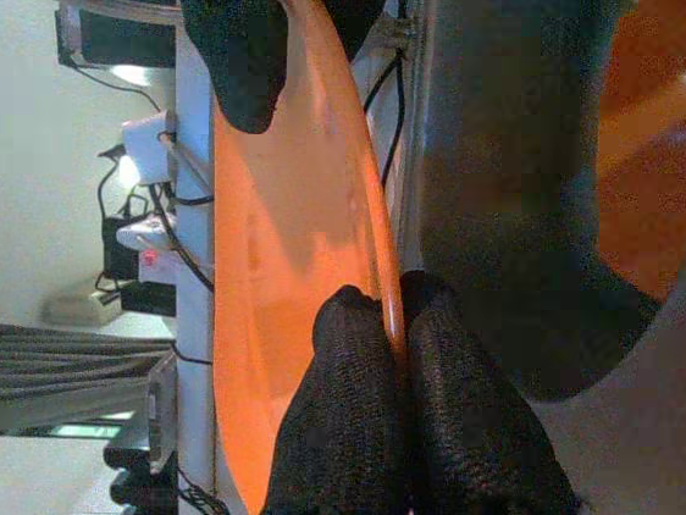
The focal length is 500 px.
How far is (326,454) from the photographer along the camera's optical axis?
2.34 inches

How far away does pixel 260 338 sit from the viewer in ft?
0.79

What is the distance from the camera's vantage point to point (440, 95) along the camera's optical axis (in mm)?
437

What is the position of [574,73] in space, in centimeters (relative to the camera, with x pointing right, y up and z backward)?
(20.4, 16.2, -43.4)

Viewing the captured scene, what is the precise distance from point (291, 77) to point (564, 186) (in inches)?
13.63

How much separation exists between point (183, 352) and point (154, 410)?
0.07 metres

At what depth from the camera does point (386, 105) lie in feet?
1.66

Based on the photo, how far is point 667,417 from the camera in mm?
116

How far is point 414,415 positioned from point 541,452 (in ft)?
0.06

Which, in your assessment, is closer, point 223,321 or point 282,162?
point 282,162

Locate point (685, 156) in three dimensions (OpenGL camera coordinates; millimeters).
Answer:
(209, 62, -298)

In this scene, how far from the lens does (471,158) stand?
0.44m

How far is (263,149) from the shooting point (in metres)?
0.22

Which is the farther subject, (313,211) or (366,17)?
(313,211)

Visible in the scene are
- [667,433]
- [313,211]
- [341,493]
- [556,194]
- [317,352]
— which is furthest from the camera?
[556,194]

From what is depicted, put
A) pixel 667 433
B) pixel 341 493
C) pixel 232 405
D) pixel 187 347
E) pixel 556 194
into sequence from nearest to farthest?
pixel 341 493 < pixel 667 433 < pixel 232 405 < pixel 556 194 < pixel 187 347

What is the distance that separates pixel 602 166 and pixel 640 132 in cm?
3.6

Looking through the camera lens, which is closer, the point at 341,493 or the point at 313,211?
the point at 341,493

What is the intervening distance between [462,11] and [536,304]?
0.26m

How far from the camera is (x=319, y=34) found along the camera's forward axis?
105 mm

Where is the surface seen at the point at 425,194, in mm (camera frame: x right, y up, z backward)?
(74, 56, -446)

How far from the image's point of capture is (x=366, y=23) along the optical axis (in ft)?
0.42

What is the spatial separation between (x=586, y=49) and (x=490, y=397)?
45.9 centimetres
